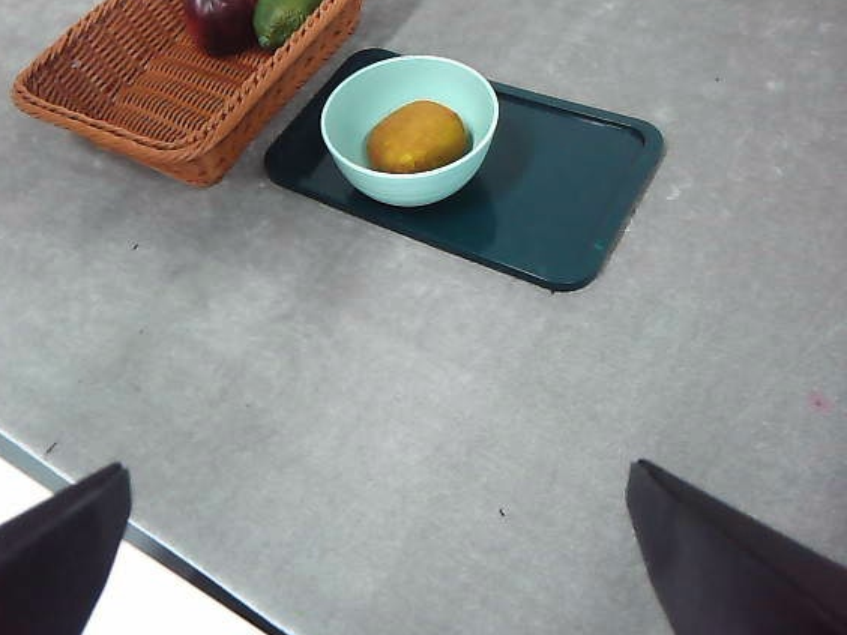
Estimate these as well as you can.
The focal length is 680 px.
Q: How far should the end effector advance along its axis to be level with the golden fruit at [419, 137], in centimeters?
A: 37.3
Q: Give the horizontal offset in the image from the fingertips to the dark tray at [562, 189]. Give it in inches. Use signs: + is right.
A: 5.1
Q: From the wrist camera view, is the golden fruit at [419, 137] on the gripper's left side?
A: no
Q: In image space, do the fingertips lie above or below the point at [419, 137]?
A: below
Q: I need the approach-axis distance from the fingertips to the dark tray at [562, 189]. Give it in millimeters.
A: 376
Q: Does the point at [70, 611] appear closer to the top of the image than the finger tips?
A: no
